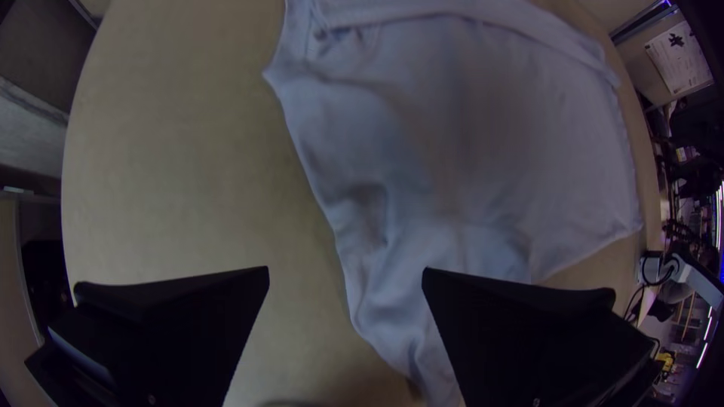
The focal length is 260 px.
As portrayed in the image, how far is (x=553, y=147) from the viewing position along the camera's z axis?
221mm

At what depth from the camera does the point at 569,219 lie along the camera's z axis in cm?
21.4

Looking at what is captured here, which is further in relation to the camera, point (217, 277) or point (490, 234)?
point (490, 234)

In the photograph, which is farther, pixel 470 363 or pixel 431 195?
pixel 431 195

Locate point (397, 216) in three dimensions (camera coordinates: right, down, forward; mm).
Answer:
(38, 8, 190)

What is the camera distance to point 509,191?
20.6 cm

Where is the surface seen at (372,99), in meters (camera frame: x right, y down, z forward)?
(0.022, -0.085, 0.195)

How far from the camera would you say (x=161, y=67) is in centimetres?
17.7

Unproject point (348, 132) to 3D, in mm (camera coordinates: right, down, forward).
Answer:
(2, -56, 191)

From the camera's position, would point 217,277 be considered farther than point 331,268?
No

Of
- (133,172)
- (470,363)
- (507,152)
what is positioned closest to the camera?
(470,363)

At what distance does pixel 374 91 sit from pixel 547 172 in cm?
20.0

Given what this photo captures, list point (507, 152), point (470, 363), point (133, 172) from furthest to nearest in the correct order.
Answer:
point (507, 152) → point (133, 172) → point (470, 363)

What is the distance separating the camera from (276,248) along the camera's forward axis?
180mm

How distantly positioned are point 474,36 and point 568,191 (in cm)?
20.4

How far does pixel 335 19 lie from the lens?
7.59 inches

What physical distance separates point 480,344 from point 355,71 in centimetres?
20.4

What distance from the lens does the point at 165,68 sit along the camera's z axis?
17.7 cm

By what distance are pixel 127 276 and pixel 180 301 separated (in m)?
0.19

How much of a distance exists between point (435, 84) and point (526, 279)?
7.87 inches

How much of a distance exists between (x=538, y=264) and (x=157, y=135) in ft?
1.23

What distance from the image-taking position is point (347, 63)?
0.19 meters

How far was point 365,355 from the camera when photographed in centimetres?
18.1
